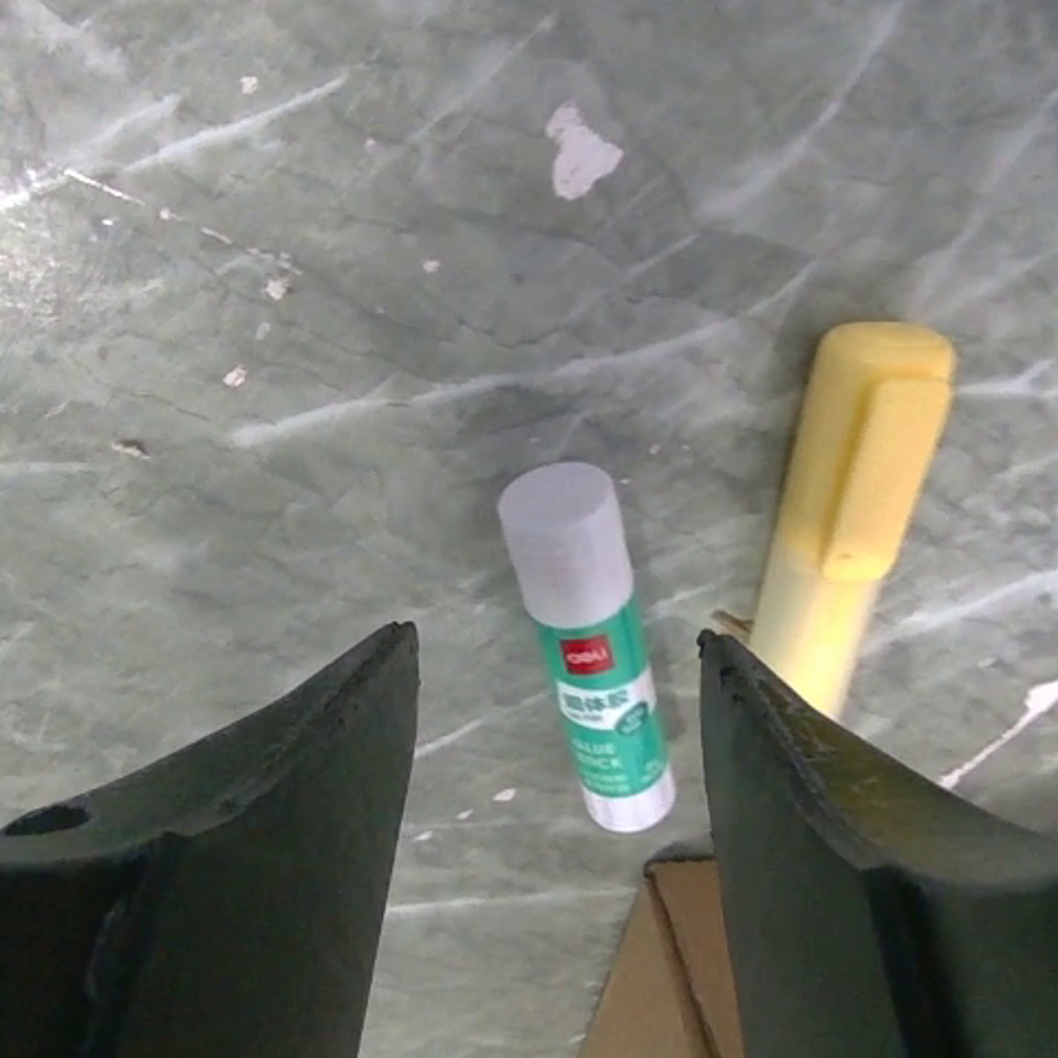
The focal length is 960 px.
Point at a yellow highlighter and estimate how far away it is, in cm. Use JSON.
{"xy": [876, 406], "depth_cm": 15.4}
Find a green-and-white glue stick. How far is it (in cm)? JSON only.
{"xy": [556, 508], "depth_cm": 15.5}
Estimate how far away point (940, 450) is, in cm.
18.4
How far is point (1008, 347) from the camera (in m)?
0.174
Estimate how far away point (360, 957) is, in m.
0.111
